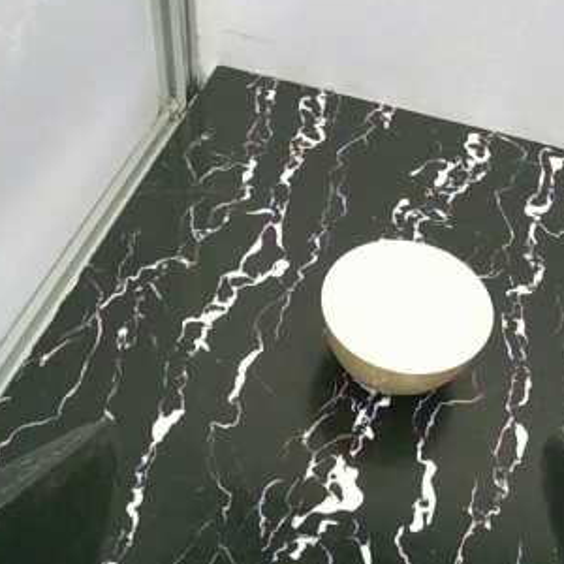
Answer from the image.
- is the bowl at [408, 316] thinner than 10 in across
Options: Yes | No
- Yes
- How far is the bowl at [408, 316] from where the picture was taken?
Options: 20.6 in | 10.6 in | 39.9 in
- 20.6 in
